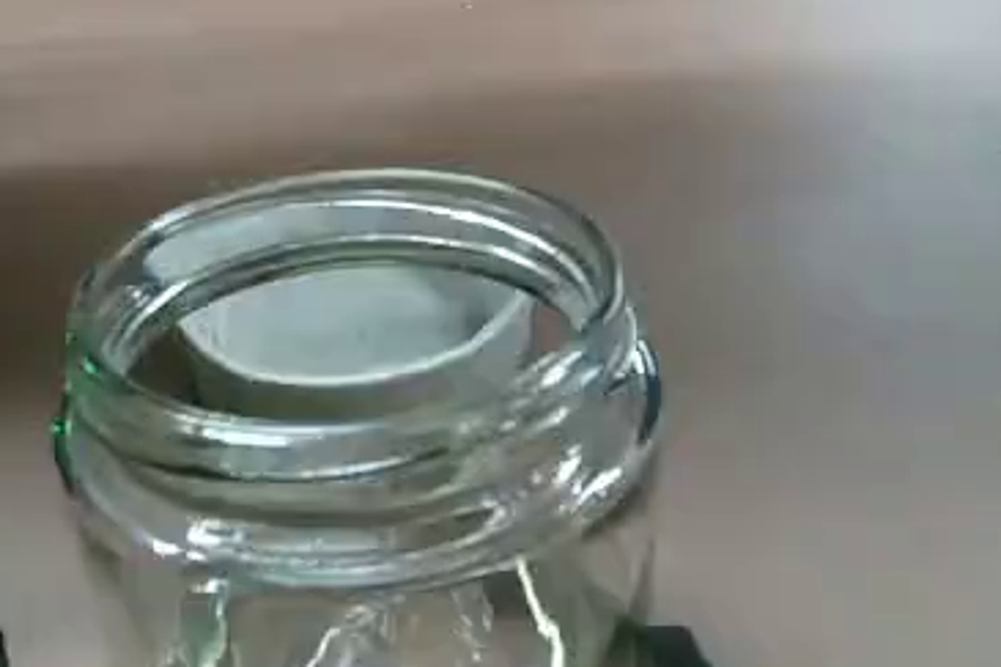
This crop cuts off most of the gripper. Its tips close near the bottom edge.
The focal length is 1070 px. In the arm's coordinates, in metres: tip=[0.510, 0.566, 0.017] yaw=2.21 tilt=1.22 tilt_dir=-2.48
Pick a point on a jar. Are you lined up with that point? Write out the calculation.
Jar: at (374, 613)
Where the gripper would land, going straight down: (329, 640)
Gap right in the image ≈ 0.007 m
Gap up in the image ≈ 0.003 m
Image right, in the arm's axes = (cos(yaw), sin(yaw)) = (cos(2.21), sin(2.21)) = (-0.597, 0.803)
Image up, in the arm's axes = (-sin(yaw), cos(yaw)) = (-0.803, -0.597)
Move = gap right × image right + gap up × image up = 0.007 × (-0.597, 0.803) + 0.003 × (-0.803, -0.597) = (-0.007, 0.004) m
Target = tip + move = (0.510, 0.566) + (-0.007, 0.004) = (0.503, 0.570) m
Distance to move = √((-0.007)² + 0.004²) = 0.008 m
Lined up (within 0.02 m)? 0.008 < 0.02, so yes
